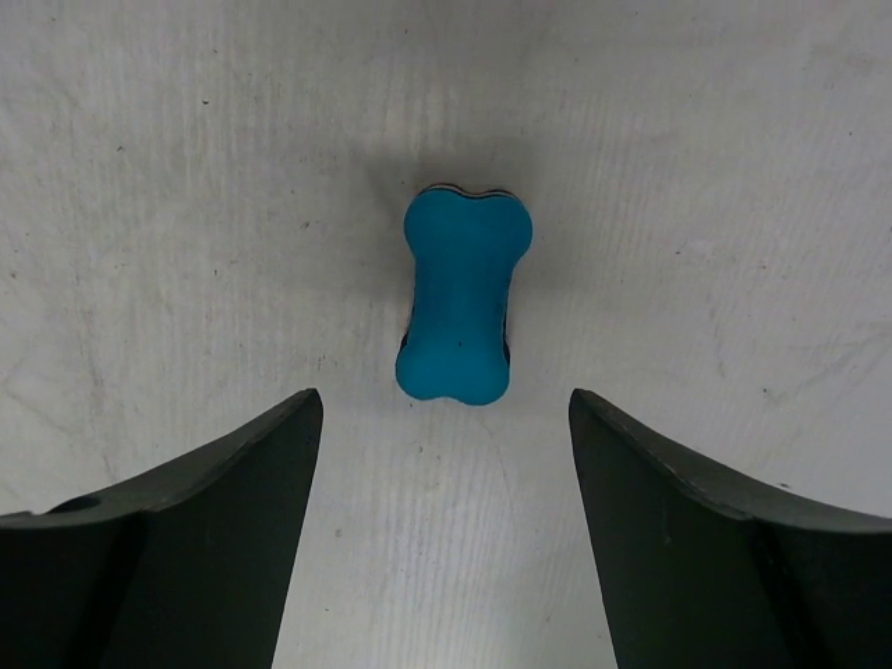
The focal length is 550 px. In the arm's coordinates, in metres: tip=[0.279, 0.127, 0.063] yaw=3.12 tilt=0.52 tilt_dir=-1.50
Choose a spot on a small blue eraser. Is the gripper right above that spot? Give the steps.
Small blue eraser: at (466, 237)
Going straight down, the gripper lands at: (449, 354)
Error right in the image ≈ 0.005 m
Error up in the image ≈ 0.040 m
Image right, in the arm's axes = (cos(yaw), sin(yaw)) = (cos(3.12), sin(3.12)) = (-1.000, 0.022)
Image up, in the arm's axes = (-sin(yaw), cos(yaw)) = (-0.022, -1.000)
Move = error right · image right + error up · image up = 0.005 · (-1.000, 0.022) + 0.040 · (-0.022, -1.000) = (-0.006, -0.040) m
Target = tip + move = (0.279, 0.127) + (-0.006, -0.040) = (0.273, 0.087) m
Length of the move = √((-0.006)² + (-0.040)²) = 0.040 m
Lined up (within 0.02 m)? 0.040 ≥ 0.02, so no
